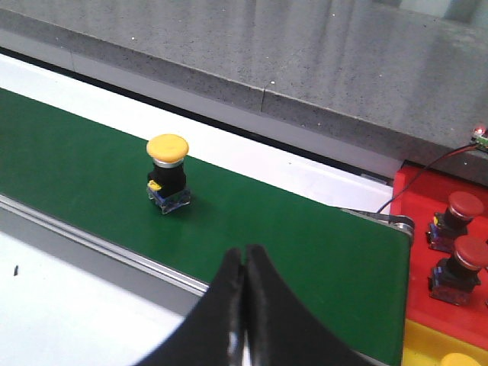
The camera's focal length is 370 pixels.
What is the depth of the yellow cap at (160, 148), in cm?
32.6
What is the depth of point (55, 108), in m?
0.484
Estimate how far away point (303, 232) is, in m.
0.377
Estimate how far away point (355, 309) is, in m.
0.321
